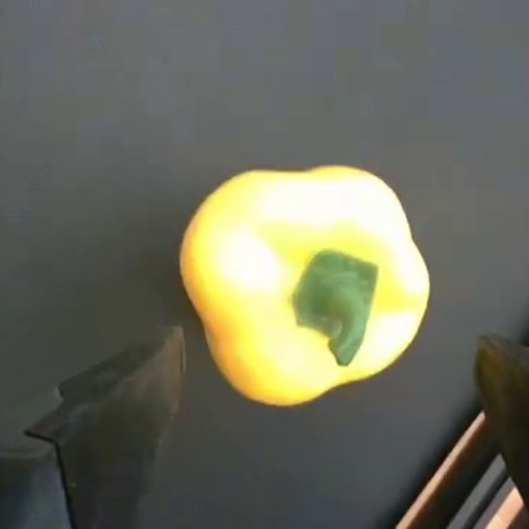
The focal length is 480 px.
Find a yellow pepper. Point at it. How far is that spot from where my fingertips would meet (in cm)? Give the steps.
Where the fingertips would meet: at (337, 349), depth ≈ 10.9 cm
Yellow pepper: at (303, 282), depth ≈ 13.4 cm
Forward = object depth - fingertip depth = 13.4 - 10.9 = 2.5 cm
Right of the fingertips ≈ -0.7 cm
Down from the fingertips ≈ -1.4 cm
Total distance = sqrt(forward^2 + right^2 + down^2) = sqrt(2.5^2 + (-0.7)^2 + (-1.4)^2) = 2.9 cm
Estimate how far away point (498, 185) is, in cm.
22.9
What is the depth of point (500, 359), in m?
0.094
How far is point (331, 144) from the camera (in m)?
0.207
